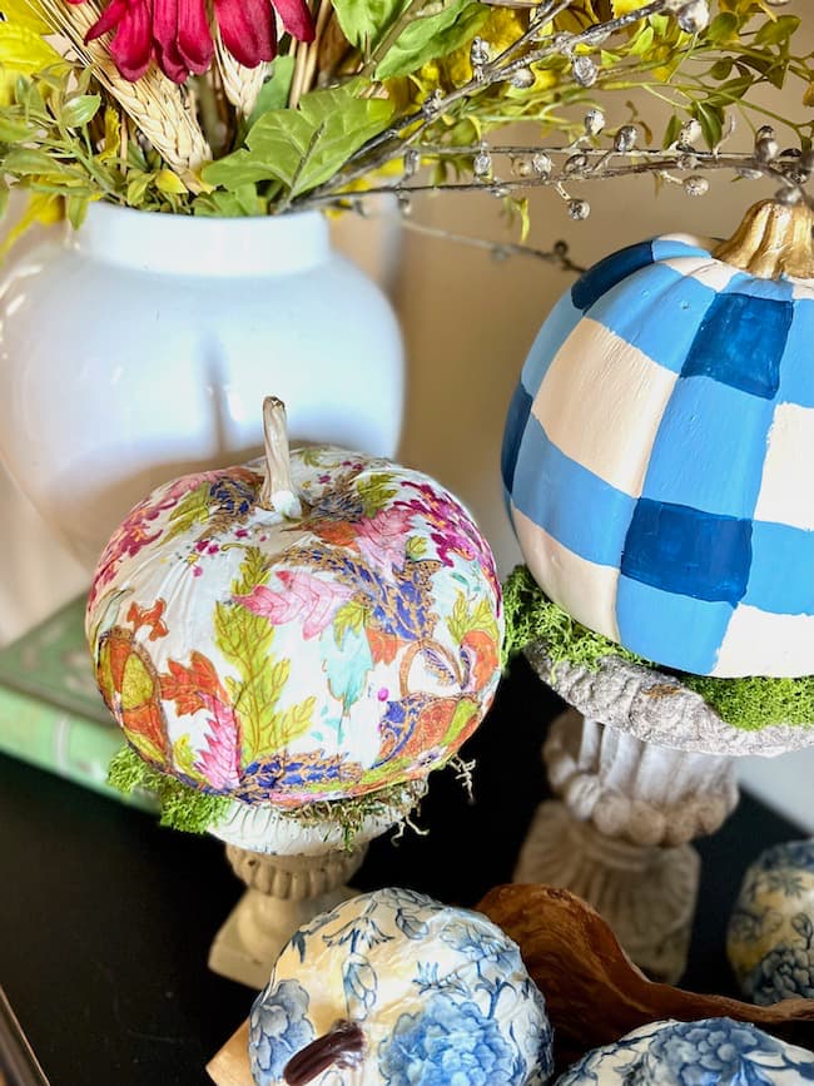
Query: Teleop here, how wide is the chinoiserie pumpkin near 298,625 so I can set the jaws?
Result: roughly 5.8 in
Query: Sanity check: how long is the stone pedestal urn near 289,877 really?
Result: roughly 4.7 in
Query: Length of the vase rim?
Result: roughly 4.3 in
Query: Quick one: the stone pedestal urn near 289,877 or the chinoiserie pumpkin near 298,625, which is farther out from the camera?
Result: the stone pedestal urn
